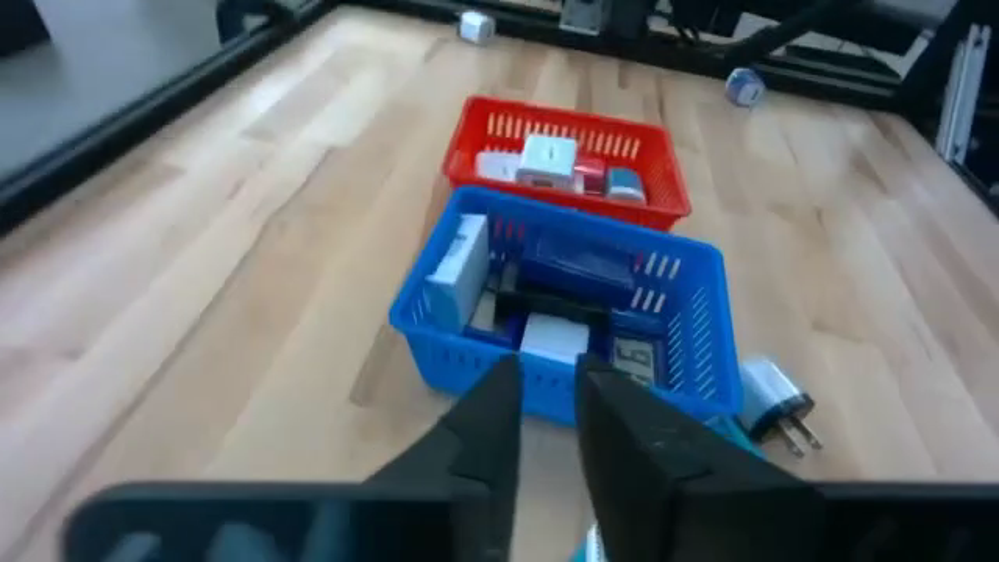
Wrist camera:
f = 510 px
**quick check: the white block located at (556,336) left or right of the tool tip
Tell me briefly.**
Right, as far as I can tell.

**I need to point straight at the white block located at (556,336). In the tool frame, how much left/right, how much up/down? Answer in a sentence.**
It's 17 mm to the right and 61 mm down in the gripper's frame.

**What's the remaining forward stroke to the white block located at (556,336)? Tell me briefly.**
146 mm more.

